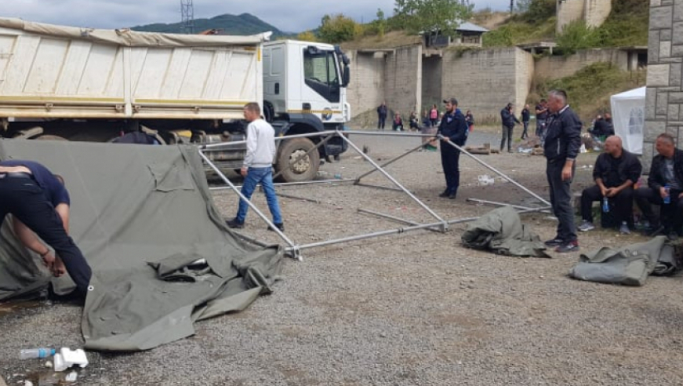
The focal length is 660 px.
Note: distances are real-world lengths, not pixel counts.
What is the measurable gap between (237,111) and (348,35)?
1862 inches

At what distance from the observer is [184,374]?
4230 millimetres

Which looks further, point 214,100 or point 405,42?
point 405,42

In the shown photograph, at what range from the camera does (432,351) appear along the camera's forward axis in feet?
15.3

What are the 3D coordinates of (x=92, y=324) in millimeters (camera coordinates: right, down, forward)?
(-1849, 974, 4935)

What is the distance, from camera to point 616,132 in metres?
18.7

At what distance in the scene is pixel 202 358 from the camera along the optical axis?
450 cm

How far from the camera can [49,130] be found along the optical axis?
1181cm

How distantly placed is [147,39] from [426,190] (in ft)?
19.6

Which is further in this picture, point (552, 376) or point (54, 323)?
point (54, 323)

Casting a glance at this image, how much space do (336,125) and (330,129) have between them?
187 mm

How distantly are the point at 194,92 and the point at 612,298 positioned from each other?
30.5 feet

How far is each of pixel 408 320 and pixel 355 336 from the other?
0.58m

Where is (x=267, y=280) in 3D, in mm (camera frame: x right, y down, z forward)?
(-689, 808, 6151)

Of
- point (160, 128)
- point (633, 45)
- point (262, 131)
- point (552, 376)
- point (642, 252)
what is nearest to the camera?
point (552, 376)

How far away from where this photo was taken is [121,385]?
4.08 metres

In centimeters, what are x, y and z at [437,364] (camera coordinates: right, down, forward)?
(64, 114, 442)

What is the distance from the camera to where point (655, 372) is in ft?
14.1

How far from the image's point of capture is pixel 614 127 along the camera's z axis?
61.3ft

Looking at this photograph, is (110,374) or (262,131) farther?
(262,131)

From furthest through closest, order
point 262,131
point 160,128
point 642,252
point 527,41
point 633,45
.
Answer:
point 527,41 > point 633,45 > point 160,128 > point 262,131 > point 642,252

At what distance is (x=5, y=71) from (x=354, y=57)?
1341 inches

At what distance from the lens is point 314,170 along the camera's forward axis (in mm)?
14344
